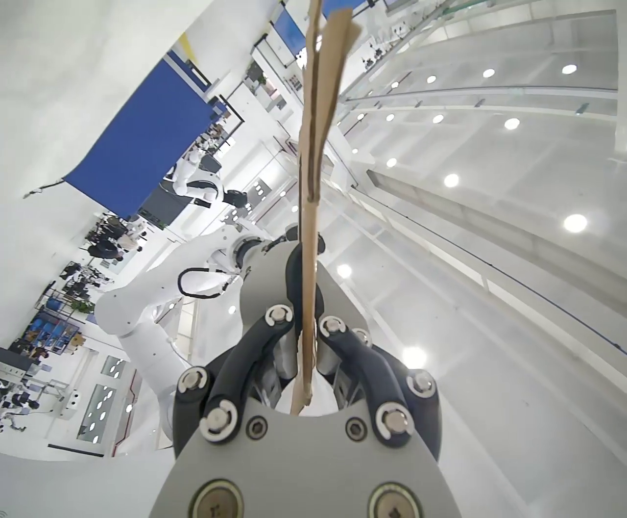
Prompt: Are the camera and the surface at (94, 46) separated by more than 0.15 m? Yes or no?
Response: Yes.

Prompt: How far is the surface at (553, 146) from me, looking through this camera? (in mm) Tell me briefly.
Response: In this image, the depth of the surface at (553, 146) is roughly 3219 mm.

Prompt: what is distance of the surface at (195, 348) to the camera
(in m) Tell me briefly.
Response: From the lens, the surface at (195, 348) is about 6.908 m away.

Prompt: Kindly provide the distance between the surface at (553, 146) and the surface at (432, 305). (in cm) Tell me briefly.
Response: Straight-line distance, the surface at (553, 146) to the surface at (432, 305): 307.0 cm.

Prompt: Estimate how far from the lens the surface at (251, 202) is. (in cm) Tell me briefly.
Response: The surface at (251, 202) has a depth from the camera of 797.5 cm.

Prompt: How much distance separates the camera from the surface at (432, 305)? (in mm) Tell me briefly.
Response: In this image, the depth of the surface at (432, 305) is roughly 4160 mm.

